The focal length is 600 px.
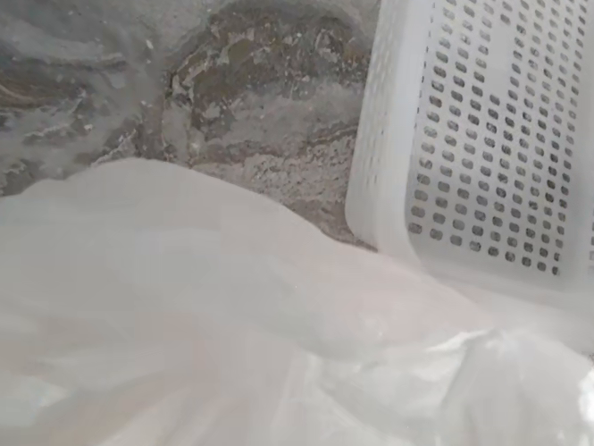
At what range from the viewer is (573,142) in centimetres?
41.9

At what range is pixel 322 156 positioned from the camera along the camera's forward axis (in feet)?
1.104

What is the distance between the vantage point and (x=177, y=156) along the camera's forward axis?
1.012 ft

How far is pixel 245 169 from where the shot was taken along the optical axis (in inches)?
12.57

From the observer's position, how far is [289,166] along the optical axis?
0.329 metres

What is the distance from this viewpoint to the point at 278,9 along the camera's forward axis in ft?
1.093

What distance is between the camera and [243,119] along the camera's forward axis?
0.322m

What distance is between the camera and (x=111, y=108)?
0.983ft

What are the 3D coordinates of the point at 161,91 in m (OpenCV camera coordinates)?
(-0.056, -0.056, 0.308)

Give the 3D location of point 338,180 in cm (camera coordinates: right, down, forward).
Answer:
(2.5, -2.2, 34.0)

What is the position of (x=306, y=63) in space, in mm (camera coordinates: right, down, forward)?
(8, -81, 338)

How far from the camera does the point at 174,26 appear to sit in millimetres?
313
